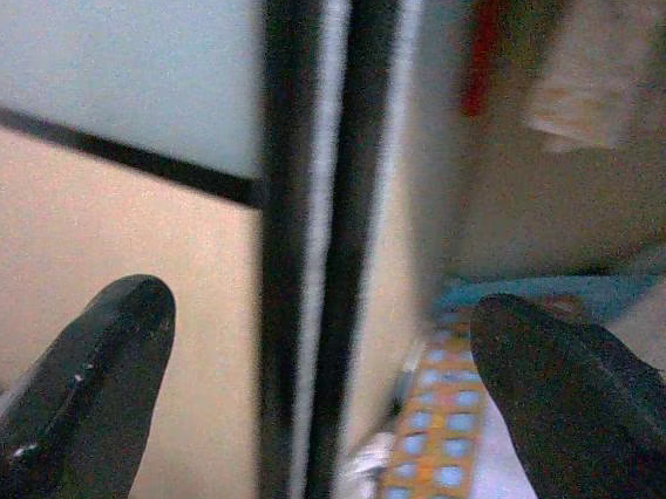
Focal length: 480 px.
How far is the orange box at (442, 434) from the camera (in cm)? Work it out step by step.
True size ~ 10.8 cm
Endpoints: (396, 427), (479, 440)
Size in the image = sqrt((479 - 396)**2 + (440 - 427)**2) = 84 px
Depth = focal length * true size / size in the image = 480 * 10.8 / 84 = 61.7 cm
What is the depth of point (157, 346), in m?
0.089
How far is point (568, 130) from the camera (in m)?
0.470
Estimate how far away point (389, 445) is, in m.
0.626
